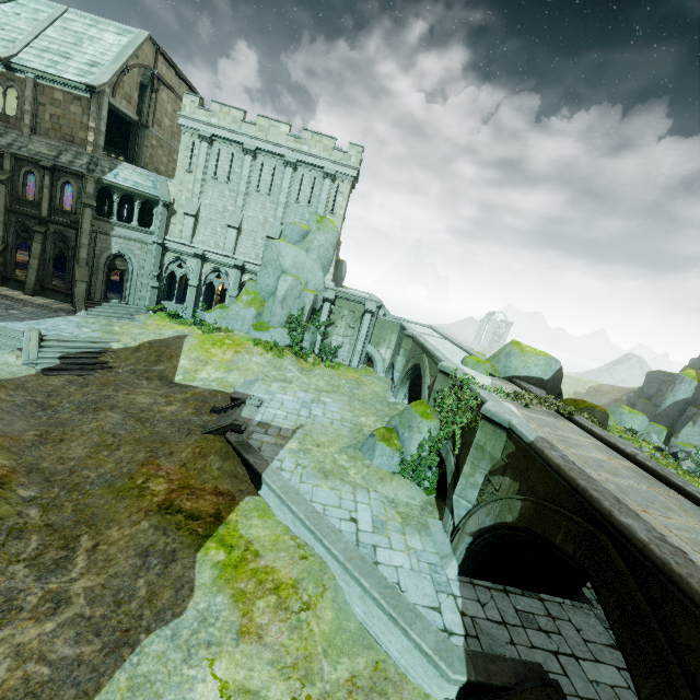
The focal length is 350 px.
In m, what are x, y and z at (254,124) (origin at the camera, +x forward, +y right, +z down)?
(26.41, -7.22, -17.04)

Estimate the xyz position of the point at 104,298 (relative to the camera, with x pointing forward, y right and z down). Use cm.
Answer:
(2664, -1869, -395)

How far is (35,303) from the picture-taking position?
77.2 ft

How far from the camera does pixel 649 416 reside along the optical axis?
5347cm

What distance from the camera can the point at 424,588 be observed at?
9.73 metres

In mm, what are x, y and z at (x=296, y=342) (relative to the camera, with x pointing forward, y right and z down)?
(27703, -4199, -563)

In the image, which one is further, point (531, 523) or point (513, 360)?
point (513, 360)

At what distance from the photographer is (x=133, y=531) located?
1043 centimetres

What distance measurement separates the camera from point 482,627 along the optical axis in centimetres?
906

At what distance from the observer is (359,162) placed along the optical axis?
2712 cm

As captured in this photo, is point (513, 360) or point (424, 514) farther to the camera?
point (513, 360)

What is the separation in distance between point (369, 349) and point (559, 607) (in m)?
21.6

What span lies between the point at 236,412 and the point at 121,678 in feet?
33.9

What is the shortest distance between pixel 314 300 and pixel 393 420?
13985 millimetres

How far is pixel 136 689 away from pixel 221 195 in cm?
2865

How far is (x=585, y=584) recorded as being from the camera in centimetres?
1068

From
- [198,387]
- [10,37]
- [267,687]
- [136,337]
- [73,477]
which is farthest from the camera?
[10,37]

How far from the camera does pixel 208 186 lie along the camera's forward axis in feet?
90.3

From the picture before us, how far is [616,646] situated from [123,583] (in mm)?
13355

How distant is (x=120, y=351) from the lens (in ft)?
68.1

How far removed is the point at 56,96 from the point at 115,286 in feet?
44.5

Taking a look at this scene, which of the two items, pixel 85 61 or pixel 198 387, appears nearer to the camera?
pixel 198 387

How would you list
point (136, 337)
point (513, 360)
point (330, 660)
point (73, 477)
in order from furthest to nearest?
point (136, 337), point (513, 360), point (73, 477), point (330, 660)
